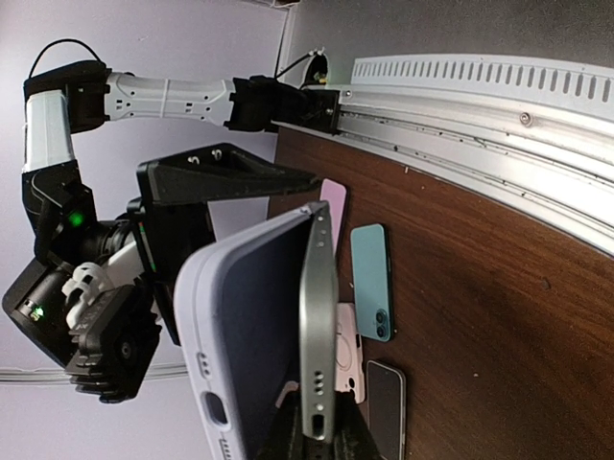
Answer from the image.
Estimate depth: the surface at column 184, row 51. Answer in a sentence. From the viewpoint of this photo, the surface at column 184, row 51 is 22.3in away.
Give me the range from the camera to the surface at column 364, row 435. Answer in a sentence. From where the picture was taken, the surface at column 364, row 435 is about 2.7in away.
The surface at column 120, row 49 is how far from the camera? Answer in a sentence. The z-distance from the camera to the surface at column 120, row 49 is 19.8in.
